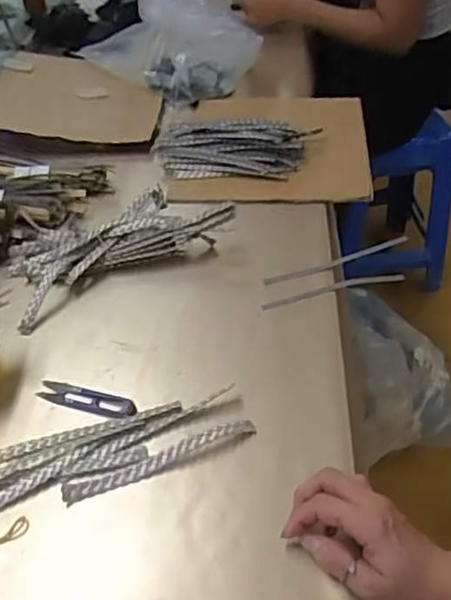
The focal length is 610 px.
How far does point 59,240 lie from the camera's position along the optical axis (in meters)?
0.701

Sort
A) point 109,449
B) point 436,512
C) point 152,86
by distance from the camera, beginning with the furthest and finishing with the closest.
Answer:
1. point 436,512
2. point 152,86
3. point 109,449

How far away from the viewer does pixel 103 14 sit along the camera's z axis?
51.24 inches

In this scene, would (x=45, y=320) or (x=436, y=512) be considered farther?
(x=436, y=512)

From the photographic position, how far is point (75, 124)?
0.887 meters

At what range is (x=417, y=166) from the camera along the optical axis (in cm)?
138.8

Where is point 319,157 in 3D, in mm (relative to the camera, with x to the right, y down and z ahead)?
(126, -191, 825)

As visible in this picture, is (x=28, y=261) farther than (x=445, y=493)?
No

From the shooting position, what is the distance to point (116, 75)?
1.022 m

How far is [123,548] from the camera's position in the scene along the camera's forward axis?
0.465m

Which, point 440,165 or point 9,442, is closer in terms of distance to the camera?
point 9,442

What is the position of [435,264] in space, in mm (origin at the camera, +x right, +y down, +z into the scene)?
(548, -92, 1595)

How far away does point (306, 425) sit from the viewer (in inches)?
21.97

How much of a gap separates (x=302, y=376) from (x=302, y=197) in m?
0.272

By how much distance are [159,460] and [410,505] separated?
2.630 ft

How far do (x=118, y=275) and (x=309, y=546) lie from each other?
36.9cm

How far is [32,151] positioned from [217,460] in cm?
57.2

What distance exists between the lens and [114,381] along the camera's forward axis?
0.582 metres

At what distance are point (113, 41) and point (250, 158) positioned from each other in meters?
0.431

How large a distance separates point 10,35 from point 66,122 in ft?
1.278

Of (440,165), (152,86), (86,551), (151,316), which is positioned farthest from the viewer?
(440,165)

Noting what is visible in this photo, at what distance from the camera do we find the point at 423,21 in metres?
1.137

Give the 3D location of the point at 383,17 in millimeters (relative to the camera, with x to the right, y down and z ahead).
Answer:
(280, -503, 1094)
